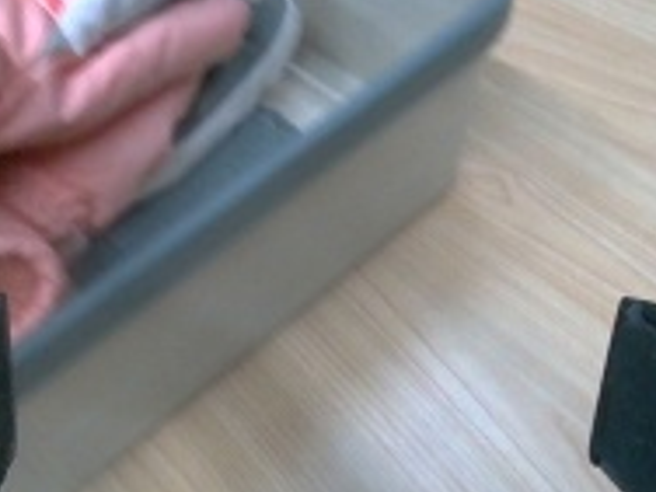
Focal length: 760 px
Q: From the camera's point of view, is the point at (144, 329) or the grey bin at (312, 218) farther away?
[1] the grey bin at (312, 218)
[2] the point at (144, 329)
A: 1
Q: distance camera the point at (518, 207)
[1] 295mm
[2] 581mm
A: 1
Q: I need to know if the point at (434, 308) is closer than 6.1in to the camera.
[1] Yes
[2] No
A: 2
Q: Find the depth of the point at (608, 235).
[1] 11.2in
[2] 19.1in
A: 1
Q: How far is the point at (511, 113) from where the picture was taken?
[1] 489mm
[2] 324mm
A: 2
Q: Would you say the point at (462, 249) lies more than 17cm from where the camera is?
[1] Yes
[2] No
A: 1
